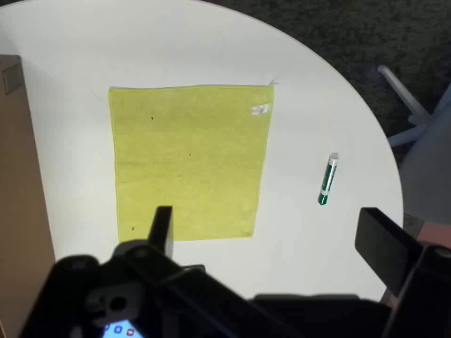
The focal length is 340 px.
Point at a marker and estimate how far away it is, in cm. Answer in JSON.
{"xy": [334, 157], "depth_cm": 75.9}
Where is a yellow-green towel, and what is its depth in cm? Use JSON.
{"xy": [190, 130], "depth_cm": 69.2}
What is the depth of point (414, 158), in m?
1.244
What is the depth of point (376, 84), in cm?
150.7
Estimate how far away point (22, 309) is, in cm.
61.5
